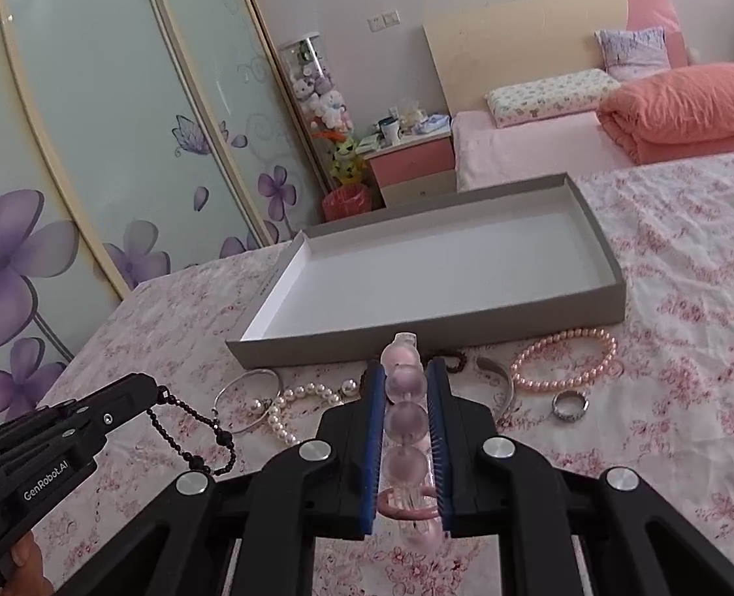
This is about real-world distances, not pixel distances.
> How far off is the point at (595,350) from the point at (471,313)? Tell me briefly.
About 3.5 inches apart.
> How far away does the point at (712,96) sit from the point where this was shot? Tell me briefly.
About 28.5 inches from the camera.
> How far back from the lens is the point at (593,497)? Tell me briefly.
Estimated at 2.5 inches.
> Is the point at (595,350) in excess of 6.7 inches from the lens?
yes
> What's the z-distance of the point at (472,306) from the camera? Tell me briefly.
The depth is 12.5 inches.
